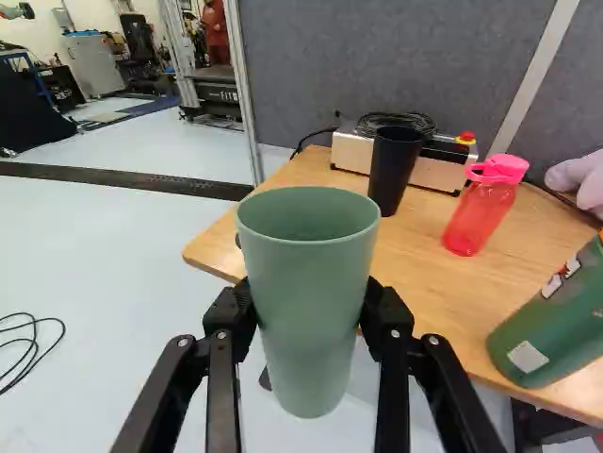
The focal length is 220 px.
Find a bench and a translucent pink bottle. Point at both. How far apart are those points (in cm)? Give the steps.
Bench: pixel (424, 283), depth ≈ 36.5 cm
Translucent pink bottle: pixel (479, 211), depth ≈ 35.4 cm
Gap across the image ≈ 14.2 cm
Depth gap = 36.5 − 35.4 = 1.1 cm
Distance = √(gap across the image² + depth gap²) = √(14.2² + 1.1²) = 14.2 cm
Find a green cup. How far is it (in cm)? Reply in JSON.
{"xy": [307, 302], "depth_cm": 11.2}
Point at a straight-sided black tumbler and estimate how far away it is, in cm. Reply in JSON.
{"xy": [393, 170], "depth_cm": 42.2}
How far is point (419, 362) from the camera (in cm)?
11.2
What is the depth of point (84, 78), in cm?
421.0
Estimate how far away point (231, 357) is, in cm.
10.9
